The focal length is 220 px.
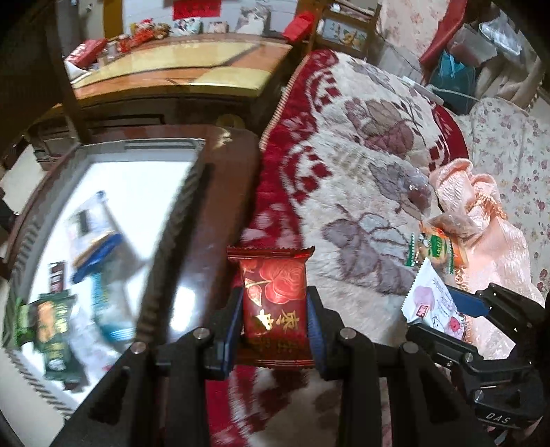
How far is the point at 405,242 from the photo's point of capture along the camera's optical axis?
258 millimetres

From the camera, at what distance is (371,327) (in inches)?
7.33

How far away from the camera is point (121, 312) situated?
0.135 m

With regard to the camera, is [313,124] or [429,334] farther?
[313,124]

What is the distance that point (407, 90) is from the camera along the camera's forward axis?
1.431 feet

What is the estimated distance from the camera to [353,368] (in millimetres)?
56

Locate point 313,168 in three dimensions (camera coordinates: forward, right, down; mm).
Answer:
(301, 56, -81)

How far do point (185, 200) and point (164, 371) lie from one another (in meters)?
0.176

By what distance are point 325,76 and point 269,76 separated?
0.168 meters

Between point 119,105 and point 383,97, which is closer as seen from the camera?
point 383,97

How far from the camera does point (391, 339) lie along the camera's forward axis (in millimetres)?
180

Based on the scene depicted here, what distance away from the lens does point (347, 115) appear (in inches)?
15.20

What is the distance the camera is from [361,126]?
39.0 cm

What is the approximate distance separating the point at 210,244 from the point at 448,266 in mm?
293

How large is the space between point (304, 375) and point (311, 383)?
0.034 ft

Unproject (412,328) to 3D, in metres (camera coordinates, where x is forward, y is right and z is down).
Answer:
(0.104, 0.089, 0.065)

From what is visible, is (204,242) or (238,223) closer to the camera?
(204,242)

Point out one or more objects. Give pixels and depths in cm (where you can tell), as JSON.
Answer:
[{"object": "plush floral blanket", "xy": [364, 179], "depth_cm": 31.1}, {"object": "blue-and-white packet", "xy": [99, 248], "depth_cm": 14.1}, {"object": "green packet", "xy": [50, 328]}]
